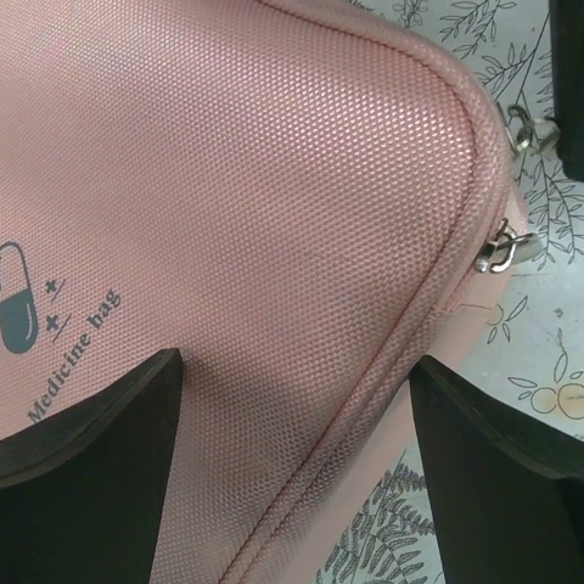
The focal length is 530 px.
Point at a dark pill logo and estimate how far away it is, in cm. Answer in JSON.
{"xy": [9, 268], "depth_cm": 17.5}
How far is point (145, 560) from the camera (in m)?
0.112
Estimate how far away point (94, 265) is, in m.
0.157
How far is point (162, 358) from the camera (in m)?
0.136
